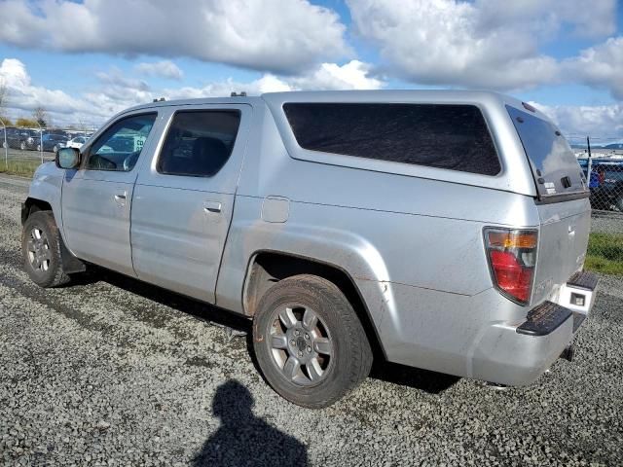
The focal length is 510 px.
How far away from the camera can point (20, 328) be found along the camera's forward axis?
415cm

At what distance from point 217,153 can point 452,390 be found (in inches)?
90.7

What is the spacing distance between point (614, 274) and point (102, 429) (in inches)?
264

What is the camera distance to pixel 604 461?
2729 mm

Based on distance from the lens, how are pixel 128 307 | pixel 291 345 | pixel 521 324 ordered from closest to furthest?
1. pixel 521 324
2. pixel 291 345
3. pixel 128 307

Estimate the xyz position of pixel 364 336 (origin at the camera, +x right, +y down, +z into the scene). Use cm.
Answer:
(30, 59, 293)

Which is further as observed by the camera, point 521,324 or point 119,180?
point 119,180

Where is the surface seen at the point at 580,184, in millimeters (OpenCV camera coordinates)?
(1871, -342, 3570)

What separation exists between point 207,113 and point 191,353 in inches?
71.1

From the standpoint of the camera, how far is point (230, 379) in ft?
11.4

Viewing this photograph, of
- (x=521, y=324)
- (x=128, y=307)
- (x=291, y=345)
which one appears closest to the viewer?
(x=521, y=324)

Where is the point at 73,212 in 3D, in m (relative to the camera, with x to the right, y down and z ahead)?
(-2.18, -0.19, 4.71)

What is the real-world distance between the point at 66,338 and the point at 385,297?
8.77ft

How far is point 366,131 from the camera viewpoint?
299cm

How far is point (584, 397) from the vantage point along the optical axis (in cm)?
341

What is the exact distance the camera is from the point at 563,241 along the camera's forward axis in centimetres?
291

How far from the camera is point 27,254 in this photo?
5.34m

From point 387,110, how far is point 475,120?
0.52 metres

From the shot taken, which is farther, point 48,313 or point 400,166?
point 48,313

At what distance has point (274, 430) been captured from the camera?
2.90m

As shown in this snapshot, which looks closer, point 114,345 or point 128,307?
point 114,345

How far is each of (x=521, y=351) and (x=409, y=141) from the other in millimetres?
1227

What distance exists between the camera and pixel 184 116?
4035 mm
